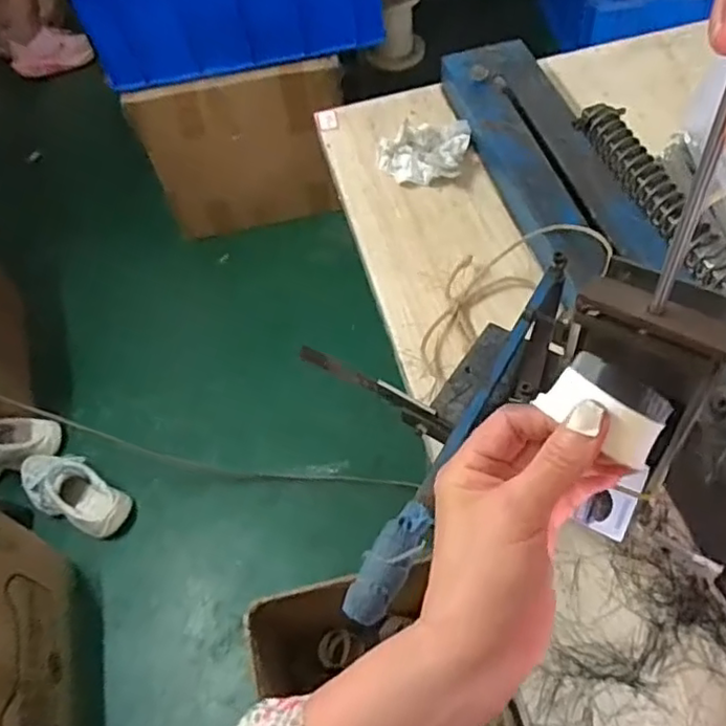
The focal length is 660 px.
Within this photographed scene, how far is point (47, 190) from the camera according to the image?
1821 millimetres

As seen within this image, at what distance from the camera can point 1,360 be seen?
128.8 cm

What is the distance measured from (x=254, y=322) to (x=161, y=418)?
0.895 feet

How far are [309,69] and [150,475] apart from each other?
85.6cm

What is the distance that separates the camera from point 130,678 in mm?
1121

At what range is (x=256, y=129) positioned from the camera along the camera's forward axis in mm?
1392

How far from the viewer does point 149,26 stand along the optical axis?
1.20 meters

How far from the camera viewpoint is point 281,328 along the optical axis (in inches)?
55.29

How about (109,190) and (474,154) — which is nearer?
(474,154)

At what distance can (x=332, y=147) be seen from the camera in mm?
747

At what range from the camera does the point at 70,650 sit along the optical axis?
113.2 cm

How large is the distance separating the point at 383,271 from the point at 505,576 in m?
0.41

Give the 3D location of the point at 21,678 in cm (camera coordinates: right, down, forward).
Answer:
(-48.1, 44.6, 96.5)

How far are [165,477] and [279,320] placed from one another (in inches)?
15.40

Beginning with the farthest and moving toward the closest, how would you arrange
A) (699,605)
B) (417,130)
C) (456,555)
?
(417,130) > (699,605) > (456,555)

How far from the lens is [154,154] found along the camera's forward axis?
1.38m

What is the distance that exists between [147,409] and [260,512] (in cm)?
33.5

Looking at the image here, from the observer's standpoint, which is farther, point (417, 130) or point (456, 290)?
point (417, 130)

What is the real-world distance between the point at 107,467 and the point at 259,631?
1.947ft

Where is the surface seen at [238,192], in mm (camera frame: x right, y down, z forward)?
(-276, -381, 1483)

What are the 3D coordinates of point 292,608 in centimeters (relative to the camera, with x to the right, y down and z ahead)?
(-9.3, 32.9, 89.2)

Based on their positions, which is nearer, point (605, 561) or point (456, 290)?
point (605, 561)

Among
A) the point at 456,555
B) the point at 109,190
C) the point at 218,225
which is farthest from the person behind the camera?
the point at 109,190
